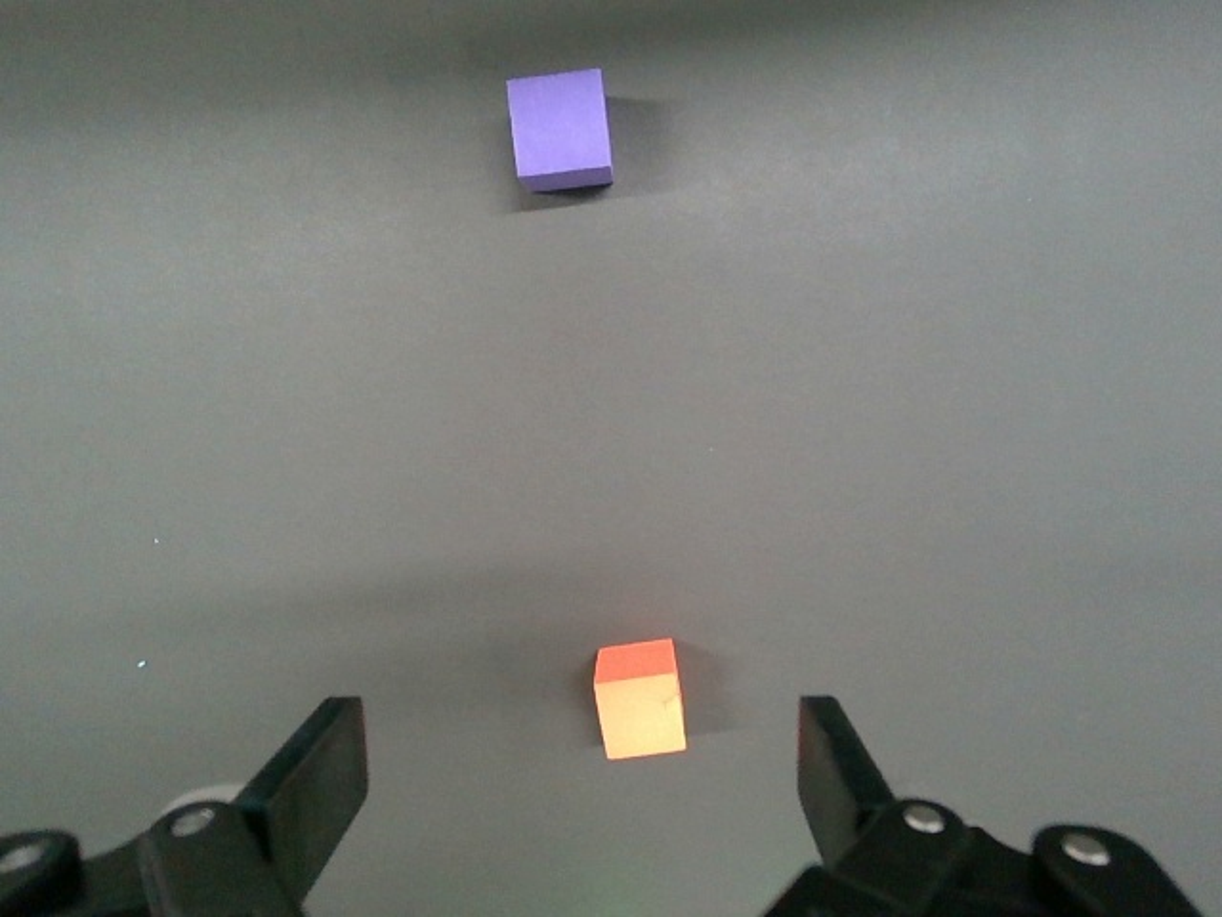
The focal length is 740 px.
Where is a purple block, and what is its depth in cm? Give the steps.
Location: (558, 109)
Endpoints: (512, 136), (609, 126)
Size in the image = √((609 - 512)² + (136 - 126)²) = 98 px
Real size ≈ 6.3 cm
Depth = focal length · real size / size in the image = 740 · 6.3 / 98 = 47.6 cm
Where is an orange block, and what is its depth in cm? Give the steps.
Location: (638, 698)
Endpoints: (631, 645), (646, 755)
Size in the image = √((646 - 631)² + (755 - 645)²) = 111 px
Real size ≈ 8.3 cm
Depth = focal length · real size / size in the image = 740 · 8.3 / 111 = 55.3 cm
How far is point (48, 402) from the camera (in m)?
0.581
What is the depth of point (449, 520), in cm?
58.8
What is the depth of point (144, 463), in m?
0.588
